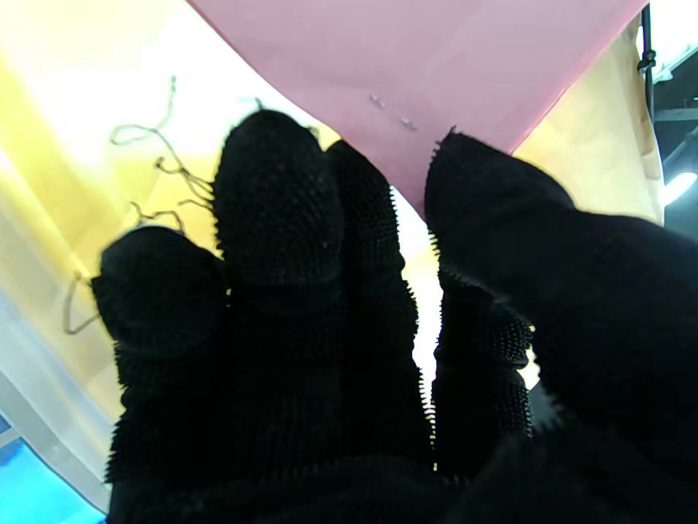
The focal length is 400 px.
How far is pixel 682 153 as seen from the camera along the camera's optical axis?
394.6cm

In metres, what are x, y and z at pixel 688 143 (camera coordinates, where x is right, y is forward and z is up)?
(3.630, 3.996, 1.271)

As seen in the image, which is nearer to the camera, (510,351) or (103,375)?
(510,351)

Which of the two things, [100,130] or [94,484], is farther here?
[94,484]

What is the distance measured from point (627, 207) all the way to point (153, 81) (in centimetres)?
98.8

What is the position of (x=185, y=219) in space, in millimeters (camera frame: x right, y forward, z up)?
(-167, 418, 44)

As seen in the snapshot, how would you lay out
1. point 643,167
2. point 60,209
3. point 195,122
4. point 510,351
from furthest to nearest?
1. point 643,167
2. point 195,122
3. point 60,209
4. point 510,351

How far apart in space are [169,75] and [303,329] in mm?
410

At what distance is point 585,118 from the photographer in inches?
29.98

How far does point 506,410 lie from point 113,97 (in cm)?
42.3

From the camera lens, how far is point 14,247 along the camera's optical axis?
35.7cm

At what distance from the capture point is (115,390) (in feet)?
1.388

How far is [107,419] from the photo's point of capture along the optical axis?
1.399 ft

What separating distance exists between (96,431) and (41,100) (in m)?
0.323

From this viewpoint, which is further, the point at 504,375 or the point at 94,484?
the point at 94,484

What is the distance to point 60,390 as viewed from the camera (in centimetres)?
40.0

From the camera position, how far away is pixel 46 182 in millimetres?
361

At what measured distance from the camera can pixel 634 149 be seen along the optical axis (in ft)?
2.869

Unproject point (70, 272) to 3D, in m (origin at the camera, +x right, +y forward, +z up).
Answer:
(-0.255, 0.378, -0.010)

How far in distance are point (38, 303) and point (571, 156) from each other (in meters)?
0.851

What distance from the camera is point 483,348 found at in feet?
0.347

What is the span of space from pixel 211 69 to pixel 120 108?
0.096 m

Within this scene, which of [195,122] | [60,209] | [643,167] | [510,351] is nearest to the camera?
[510,351]
